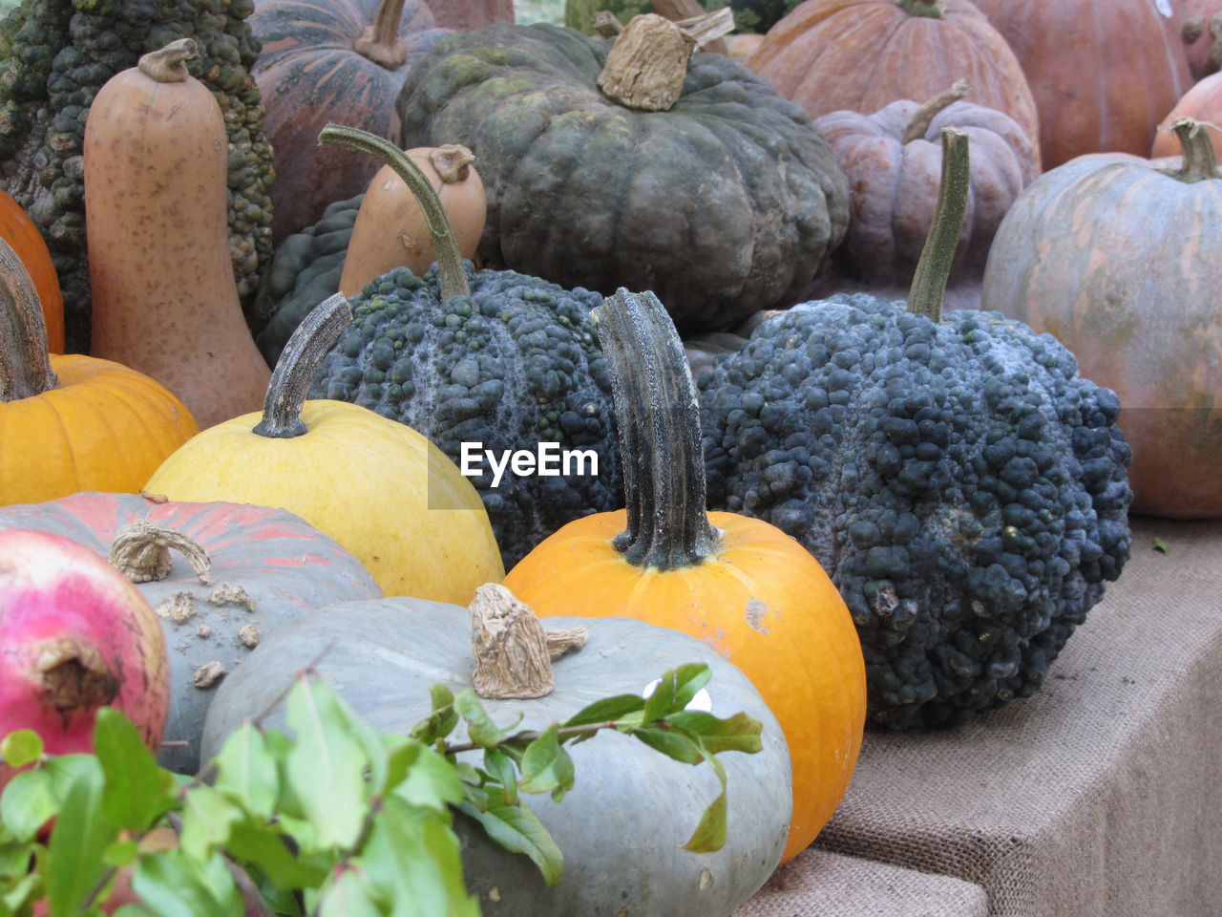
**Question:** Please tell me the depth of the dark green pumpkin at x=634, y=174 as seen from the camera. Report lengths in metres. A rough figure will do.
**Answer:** It's about 1.29 metres away.

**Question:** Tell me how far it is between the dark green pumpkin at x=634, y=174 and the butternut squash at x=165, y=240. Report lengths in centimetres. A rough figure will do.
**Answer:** Somewhere around 35 centimetres.

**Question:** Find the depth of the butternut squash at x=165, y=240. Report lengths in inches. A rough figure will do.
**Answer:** The camera is 47 inches from the butternut squash at x=165, y=240.

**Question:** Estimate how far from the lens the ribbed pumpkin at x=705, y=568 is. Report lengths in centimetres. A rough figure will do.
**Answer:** Depth: 95 centimetres.

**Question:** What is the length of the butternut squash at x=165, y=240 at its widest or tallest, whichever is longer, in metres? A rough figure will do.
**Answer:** 0.26 metres end to end.

